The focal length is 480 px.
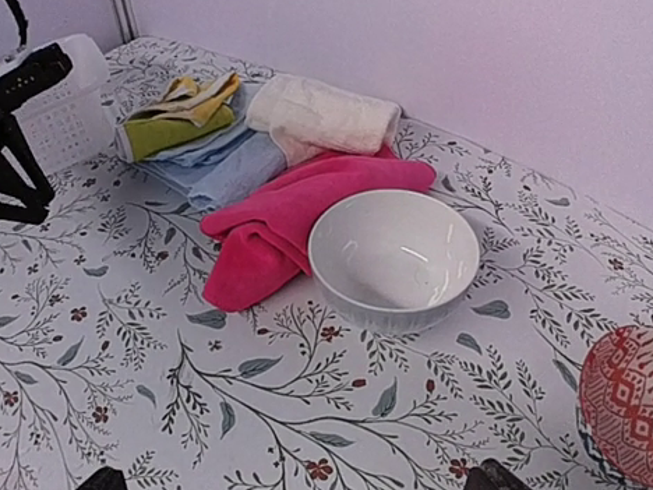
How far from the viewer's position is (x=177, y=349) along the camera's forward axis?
34.6cm

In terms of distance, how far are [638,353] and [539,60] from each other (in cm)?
28.3

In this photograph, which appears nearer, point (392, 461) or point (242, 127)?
point (392, 461)

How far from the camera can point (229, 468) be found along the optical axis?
0.280 metres

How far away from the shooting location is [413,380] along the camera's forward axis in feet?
1.058

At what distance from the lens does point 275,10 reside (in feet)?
1.971

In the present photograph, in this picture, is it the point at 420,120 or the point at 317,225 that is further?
the point at 420,120

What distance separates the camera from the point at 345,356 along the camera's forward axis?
13.34 inches

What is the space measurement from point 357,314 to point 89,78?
46.8 centimetres

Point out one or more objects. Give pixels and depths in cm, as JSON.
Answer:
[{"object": "yellow-green towel", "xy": [172, 130], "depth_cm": 48.1}, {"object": "blue towel", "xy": [223, 166], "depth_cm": 43.7}]

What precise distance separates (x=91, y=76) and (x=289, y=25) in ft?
0.893

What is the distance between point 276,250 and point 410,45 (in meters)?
0.305

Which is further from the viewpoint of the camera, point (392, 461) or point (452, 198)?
point (452, 198)

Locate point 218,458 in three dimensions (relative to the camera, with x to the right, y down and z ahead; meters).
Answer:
(-0.069, 0.140, 0.285)

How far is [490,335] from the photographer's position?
0.345 meters

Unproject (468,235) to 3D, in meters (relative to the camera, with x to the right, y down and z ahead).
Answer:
(0.102, -0.007, 0.332)

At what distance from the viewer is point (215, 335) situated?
1.160 ft

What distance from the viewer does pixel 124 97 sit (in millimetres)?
654
